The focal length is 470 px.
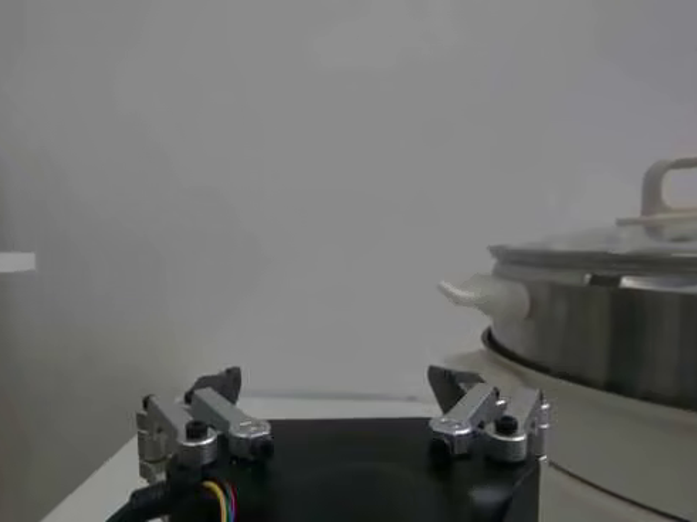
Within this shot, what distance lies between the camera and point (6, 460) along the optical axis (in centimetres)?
67.3

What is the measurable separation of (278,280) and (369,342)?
153 millimetres

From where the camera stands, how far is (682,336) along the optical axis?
0.742 ft

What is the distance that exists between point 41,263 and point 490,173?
648mm

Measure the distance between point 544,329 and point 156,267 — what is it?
1.747 feet

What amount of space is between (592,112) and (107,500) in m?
0.699

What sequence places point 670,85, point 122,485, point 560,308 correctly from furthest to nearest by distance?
1. point 670,85
2. point 122,485
3. point 560,308

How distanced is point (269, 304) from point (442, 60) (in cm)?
40.1

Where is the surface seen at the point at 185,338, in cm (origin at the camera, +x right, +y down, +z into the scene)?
(-23.6, 11.2, 65.5)

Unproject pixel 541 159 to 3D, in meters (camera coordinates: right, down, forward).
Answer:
(0.251, -0.132, 0.629)

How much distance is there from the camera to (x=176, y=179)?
2.093ft

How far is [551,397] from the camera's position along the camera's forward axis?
11.00 inches

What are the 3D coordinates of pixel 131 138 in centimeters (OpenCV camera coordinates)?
(-30.7, -17.3, 63.5)

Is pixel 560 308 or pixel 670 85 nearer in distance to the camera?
pixel 560 308

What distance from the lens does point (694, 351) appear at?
0.223 metres

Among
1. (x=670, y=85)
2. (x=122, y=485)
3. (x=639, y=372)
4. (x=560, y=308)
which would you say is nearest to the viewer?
(x=639, y=372)

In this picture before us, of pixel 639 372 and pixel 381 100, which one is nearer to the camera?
pixel 639 372

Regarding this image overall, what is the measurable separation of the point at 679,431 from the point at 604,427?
0.110 feet

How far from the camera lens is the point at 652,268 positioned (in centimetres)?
23.5

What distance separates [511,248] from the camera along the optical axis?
31.8 centimetres

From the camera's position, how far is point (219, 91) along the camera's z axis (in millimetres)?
629

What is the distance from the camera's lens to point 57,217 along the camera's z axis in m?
0.644

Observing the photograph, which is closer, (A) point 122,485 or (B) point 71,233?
(A) point 122,485
